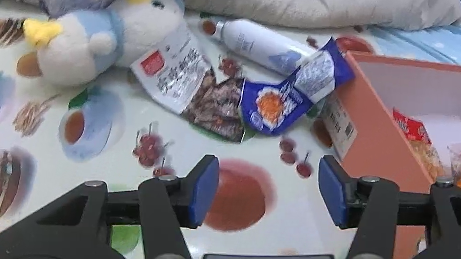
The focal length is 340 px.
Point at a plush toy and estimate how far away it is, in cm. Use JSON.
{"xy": [90, 45], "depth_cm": 36.6}
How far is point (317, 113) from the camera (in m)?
0.505
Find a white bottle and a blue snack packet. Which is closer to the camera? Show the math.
White bottle: at (256, 42), depth: about 53.4 cm
Blue snack packet: at (281, 101), depth: about 48.0 cm
Depths: 48.0 < 53.4
Closer: blue snack packet
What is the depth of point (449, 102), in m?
0.570
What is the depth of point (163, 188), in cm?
9.3
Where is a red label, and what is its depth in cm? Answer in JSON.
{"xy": [152, 63], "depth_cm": 42.9}
